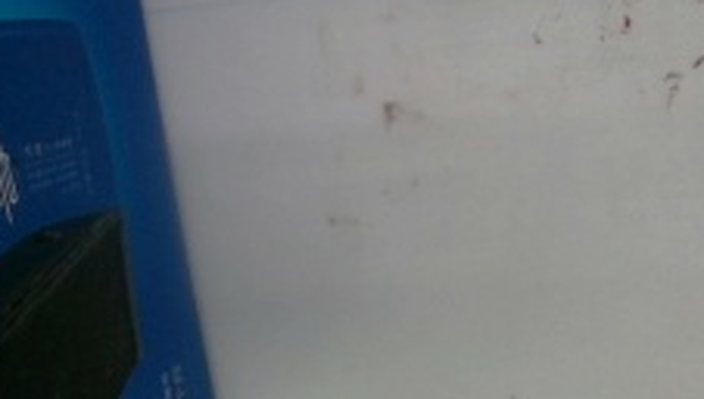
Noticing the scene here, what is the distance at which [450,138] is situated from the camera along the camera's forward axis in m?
0.225

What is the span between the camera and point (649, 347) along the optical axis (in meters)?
0.232

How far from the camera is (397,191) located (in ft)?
0.758

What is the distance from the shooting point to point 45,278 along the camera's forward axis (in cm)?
7.7

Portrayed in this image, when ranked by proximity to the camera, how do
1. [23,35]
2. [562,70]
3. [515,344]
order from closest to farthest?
[23,35] → [562,70] → [515,344]

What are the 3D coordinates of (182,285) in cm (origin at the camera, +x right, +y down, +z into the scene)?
(-5.9, 3.0, 23.8)

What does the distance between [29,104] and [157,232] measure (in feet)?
0.243

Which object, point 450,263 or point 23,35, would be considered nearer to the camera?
point 23,35

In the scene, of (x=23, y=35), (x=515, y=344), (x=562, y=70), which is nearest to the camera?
(x=23, y=35)

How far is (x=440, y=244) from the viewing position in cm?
23.3

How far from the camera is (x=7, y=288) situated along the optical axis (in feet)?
0.246

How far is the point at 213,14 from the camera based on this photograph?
8.88 inches

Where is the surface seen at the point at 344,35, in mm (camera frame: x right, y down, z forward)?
(-2, -54, 222)

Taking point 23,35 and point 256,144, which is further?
point 256,144

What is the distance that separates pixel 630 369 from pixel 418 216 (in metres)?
0.092

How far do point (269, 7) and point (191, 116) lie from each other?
0.046 m

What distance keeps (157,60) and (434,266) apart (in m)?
0.118

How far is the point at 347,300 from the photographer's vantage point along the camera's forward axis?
0.795 feet

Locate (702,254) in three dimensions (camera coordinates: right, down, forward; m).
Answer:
(0.117, 0.018, 0.223)

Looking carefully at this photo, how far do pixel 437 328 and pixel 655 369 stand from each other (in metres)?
0.077

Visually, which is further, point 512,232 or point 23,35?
point 512,232

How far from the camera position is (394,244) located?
236 mm

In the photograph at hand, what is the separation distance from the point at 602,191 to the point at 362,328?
9.6 centimetres
